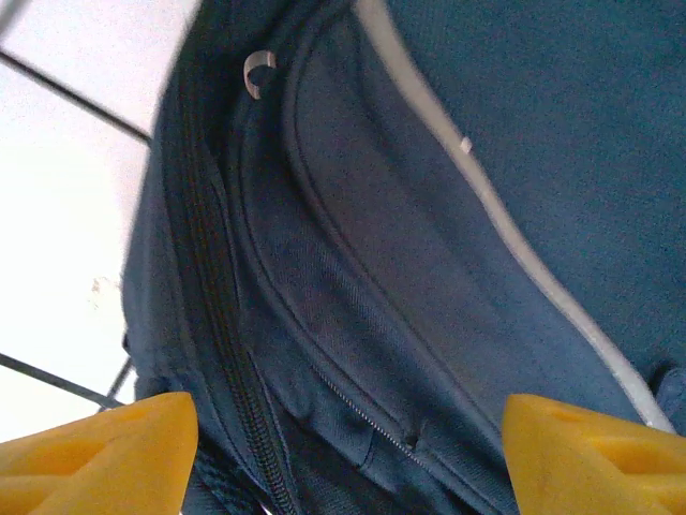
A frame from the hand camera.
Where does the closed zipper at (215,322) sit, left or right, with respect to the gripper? Left.
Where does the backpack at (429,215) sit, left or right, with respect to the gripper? Right.
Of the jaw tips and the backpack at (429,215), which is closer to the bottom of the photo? The jaw tips.
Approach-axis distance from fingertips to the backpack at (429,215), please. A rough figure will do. 9 centimetres.
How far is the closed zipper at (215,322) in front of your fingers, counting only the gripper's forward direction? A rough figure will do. 3 centimetres.
